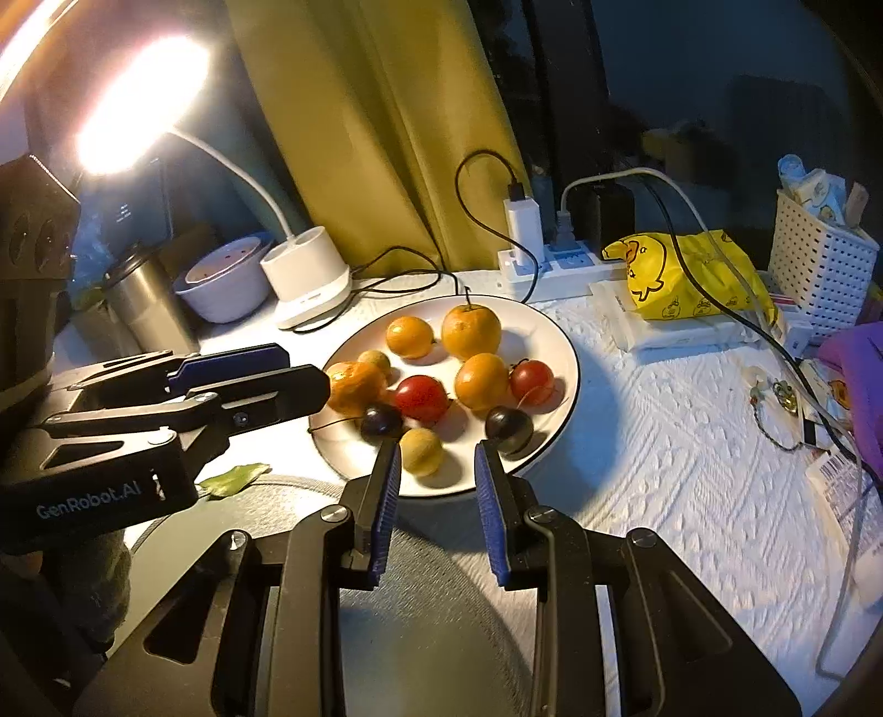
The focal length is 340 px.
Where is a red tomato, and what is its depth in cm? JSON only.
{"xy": [421, 396], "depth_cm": 20.3}
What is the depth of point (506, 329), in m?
0.256
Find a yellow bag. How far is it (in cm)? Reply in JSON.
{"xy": [660, 289], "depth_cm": 20.3}
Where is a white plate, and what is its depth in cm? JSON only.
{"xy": [531, 335], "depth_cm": 24.2}
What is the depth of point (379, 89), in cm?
24.6
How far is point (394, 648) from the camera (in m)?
0.116
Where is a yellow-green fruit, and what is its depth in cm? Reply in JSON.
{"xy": [421, 447], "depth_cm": 17.8}
